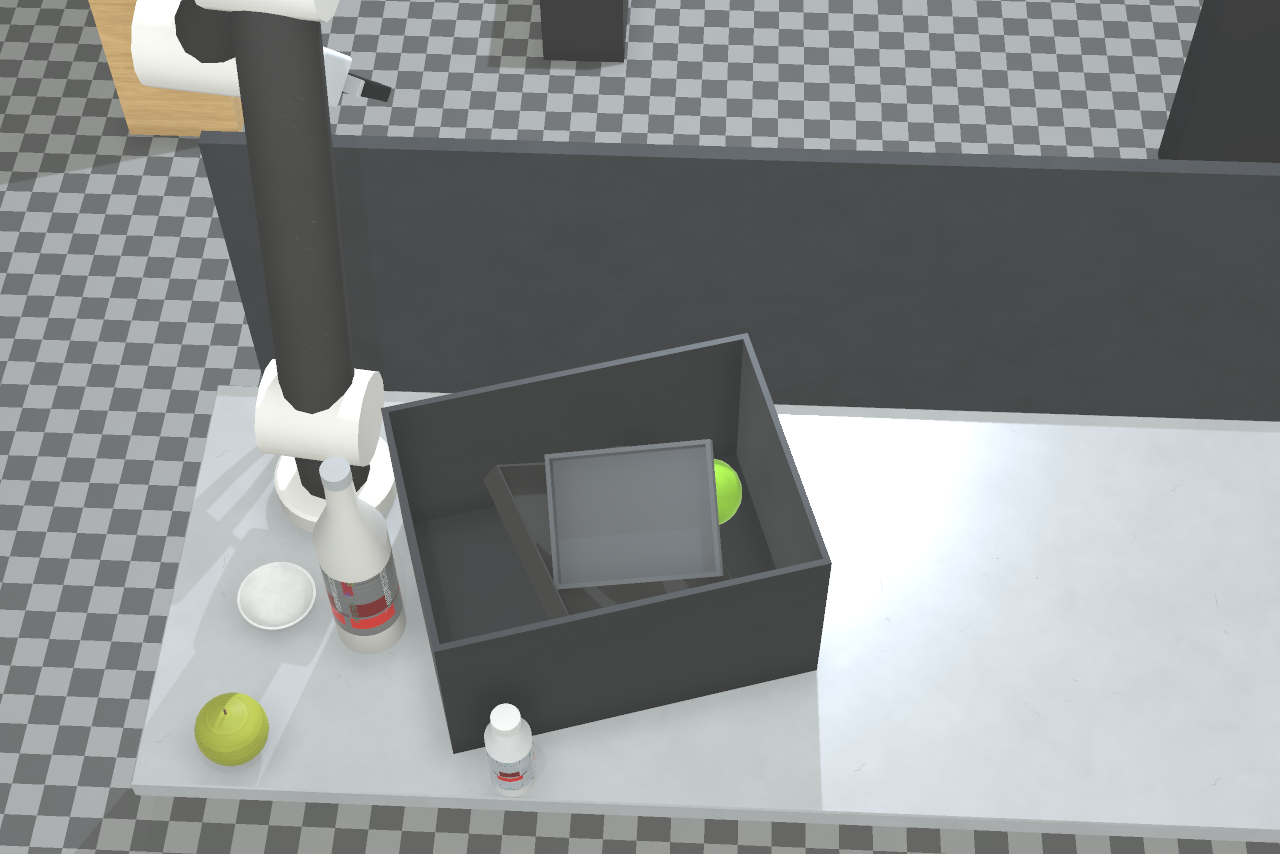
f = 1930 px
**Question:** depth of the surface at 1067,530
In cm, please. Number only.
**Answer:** 219

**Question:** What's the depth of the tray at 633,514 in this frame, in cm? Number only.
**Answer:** 197

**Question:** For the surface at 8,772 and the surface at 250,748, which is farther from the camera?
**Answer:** surface at 8,772

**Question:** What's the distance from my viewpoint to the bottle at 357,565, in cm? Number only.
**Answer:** 196

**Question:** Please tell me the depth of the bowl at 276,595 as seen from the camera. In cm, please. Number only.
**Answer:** 214

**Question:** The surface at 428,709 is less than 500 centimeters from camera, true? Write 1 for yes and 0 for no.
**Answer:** 1

